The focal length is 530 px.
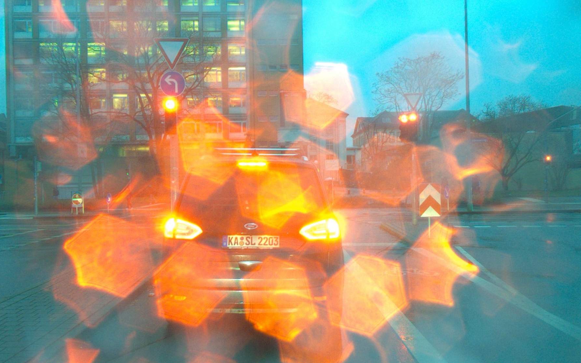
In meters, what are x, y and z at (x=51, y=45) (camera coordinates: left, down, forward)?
(5.23, -2.84, 11.52)

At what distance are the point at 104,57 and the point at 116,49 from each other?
1.12 ft

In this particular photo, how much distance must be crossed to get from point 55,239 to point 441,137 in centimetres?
2125

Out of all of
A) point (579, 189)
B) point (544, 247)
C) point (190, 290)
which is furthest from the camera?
point (579, 189)

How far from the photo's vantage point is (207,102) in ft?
41.7

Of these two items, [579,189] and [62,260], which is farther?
[579,189]

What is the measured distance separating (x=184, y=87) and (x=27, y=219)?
18948 millimetres

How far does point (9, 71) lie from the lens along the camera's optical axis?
7630 centimetres

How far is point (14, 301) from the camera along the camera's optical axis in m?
6.21

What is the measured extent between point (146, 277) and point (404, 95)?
33.5ft

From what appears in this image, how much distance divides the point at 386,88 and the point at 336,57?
1.74 meters

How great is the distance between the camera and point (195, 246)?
4655 millimetres

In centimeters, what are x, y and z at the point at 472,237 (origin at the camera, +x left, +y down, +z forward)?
(-421, 122, 1220)

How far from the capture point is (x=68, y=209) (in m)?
28.2

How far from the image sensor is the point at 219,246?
4667mm

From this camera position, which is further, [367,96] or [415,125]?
[367,96]

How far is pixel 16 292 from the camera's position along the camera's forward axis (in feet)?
23.2

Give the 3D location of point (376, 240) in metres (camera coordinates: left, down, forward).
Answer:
(-2.06, 1.34, 12.59)

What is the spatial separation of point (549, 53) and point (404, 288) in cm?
594

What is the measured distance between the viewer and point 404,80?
15.5 m

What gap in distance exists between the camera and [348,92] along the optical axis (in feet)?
51.9

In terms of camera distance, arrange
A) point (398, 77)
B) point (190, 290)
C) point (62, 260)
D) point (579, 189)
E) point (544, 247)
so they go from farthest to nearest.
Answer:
point (579, 189) → point (62, 260) → point (398, 77) → point (544, 247) → point (190, 290)

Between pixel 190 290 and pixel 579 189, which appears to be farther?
pixel 579 189
